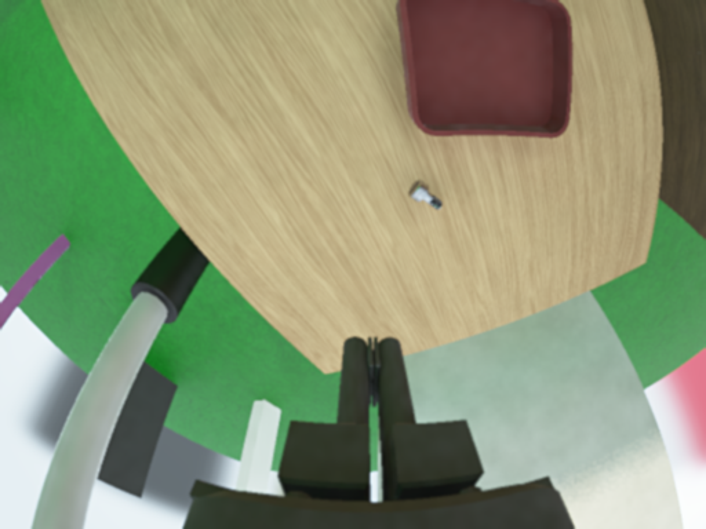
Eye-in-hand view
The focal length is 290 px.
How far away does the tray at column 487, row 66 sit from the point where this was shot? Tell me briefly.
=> Approximately 180 millimetres.
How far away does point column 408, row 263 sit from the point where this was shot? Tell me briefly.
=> Approximately 318 millimetres.
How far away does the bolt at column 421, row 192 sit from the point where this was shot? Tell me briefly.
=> Approximately 243 millimetres.
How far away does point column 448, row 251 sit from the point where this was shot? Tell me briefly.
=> Approximately 304 millimetres.
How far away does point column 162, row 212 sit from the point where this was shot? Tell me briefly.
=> Approximately 983 millimetres.
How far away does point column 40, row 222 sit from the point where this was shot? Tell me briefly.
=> Approximately 1006 millimetres.
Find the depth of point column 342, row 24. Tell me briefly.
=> The camera is 170 millimetres from point column 342, row 24.
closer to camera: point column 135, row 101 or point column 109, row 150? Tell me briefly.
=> The nearer one is point column 135, row 101.
